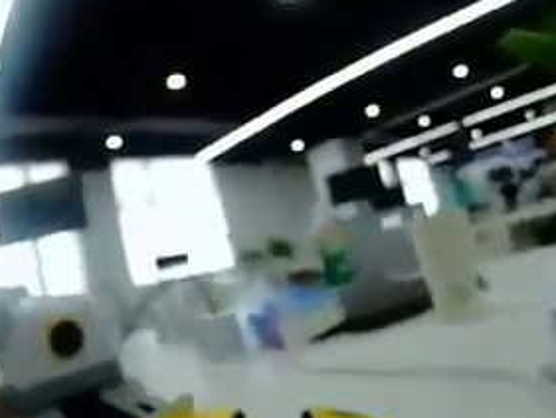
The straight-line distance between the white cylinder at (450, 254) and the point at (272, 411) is 0.27 m.
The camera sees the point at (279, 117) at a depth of 5.06 m.
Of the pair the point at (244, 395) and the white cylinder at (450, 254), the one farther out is the white cylinder at (450, 254).
